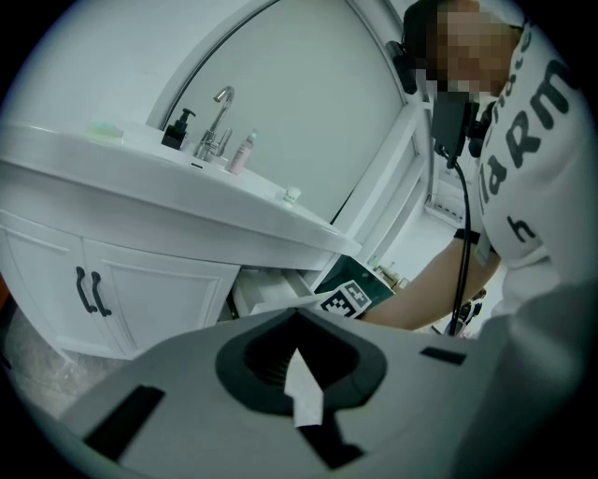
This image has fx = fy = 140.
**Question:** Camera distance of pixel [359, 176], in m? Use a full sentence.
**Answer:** Seen from the camera, pixel [359, 176] lies at a depth of 1.34 metres.

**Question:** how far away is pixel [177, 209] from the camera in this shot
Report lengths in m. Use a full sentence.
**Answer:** Seen from the camera, pixel [177, 209] lies at a depth of 0.13 metres.

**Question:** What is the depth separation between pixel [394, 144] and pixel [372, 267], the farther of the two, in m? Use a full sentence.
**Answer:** The depth gap between pixel [394, 144] and the farther pixel [372, 267] is 1.47 metres.

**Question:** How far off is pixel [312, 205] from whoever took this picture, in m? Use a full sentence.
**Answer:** Pixel [312, 205] lies at roughly 1.24 metres from the camera.

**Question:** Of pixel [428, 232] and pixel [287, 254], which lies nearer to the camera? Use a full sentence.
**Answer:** Of pixel [428, 232] and pixel [287, 254], the one in front from the camera's view is pixel [287, 254].

